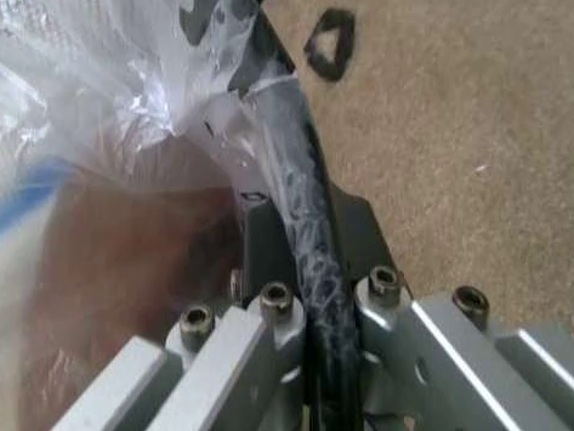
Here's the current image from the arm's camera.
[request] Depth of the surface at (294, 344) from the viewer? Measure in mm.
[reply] It's roughly 89 mm from the lens.
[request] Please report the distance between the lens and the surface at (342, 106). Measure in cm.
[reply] That's 45.1 cm.
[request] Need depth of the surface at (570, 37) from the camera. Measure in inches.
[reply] I'd say 14.1 in.
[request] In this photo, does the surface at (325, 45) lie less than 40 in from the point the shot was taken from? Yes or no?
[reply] Yes
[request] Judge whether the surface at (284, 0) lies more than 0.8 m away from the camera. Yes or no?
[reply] No
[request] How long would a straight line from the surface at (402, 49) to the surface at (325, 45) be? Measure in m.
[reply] Around 0.090 m, point to point.
